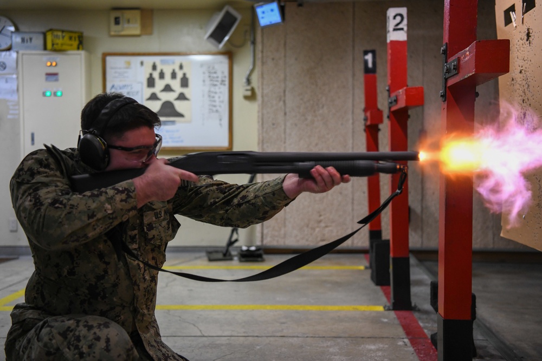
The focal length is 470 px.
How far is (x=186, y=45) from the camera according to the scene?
6383mm

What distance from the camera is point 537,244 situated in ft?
8.94

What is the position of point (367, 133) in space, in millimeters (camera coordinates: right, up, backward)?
(1114, 546, -5445)

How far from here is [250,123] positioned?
6406 millimetres

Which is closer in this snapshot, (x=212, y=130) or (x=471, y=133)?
(x=471, y=133)

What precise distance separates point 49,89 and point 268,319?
463 centimetres

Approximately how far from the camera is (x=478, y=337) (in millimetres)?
3203

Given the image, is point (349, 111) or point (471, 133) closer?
point (471, 133)

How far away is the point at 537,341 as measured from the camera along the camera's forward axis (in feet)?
10.4

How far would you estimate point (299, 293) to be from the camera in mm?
4348

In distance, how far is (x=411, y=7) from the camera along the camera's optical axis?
240 inches

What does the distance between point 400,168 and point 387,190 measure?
430 centimetres

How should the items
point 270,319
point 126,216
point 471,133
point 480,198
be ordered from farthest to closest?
point 480,198, point 270,319, point 471,133, point 126,216

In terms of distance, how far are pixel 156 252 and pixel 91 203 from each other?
503 mm

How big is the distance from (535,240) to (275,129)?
13.0 ft

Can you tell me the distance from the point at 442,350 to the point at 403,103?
1952 millimetres

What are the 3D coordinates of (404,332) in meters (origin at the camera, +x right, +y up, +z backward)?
(0.93, -1.07, -3.29)

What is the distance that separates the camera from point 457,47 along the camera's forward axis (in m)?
2.20

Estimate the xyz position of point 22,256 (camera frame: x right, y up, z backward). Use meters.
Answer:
(-3.35, -1.03, -6.34)

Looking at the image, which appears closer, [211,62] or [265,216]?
[265,216]

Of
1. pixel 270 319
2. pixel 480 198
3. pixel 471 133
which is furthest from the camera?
pixel 480 198

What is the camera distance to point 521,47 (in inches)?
111

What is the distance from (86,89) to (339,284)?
4.26m
